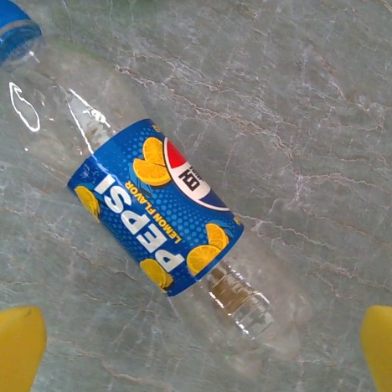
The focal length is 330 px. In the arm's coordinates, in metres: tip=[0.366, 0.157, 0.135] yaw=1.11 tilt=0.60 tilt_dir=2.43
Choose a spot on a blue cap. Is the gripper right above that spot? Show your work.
Blue cap: pixel (4, 32)
Spot straight below the gripper: (179, 288)
Offset right in the image ≈ -0.084 m
Offset up in the image ≈ 0.120 m
Image right, in the arm's axes = (cos(yaw), sin(yaw)) = (cos(1.11), sin(1.11)) = (0.445, 0.896)
Image up, in the arm's axes = (-sin(yaw), cos(yaw)) = (-0.896, 0.445)
Move = offset right · image right + offset up · image up = -0.084 · (0.445, 0.896) + 0.120 · (-0.896, 0.445) = (-0.145, -0.022) m
New position = tip + move = (0.366, 0.157) + (-0.145, -0.022) = (0.221, 0.135) m
Length of the move = √((-0.145)² + (-0.022)²) = 0.147 m
Lined up (within 0.02 m)? 0.147 ≥ 0.02, so no
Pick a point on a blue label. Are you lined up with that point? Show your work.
Blue label: pixel (150, 219)
Spot straight below the gripper: (179, 288)
Offset right in the image ≈ -0.014 m
Offset up in the image ≈ 0.032 m
Image right, in the arm's axes = (cos(yaw), sin(yaw)) = (cos(1.11), sin(1.11)) = (0.445, 0.896)
Image up, in the arm's axes = (-sin(yaw), cos(yaw)) = (-0.896, 0.445)
Move = offset right · image right + offset up · image up = -0.014 · (0.445, 0.896) + 0.032 · (-0.896, 0.445) = (-0.035, 0.002) m
New position = tip + move = (0.366, 0.157) + (-0.035, 0.002) = (0.331, 0.159) m
Length of the move = √((-0.035)² + 0.002²) = 0.035 m
Lined up (within 0.02 m)? 0.035 ≥ 0.02, so no
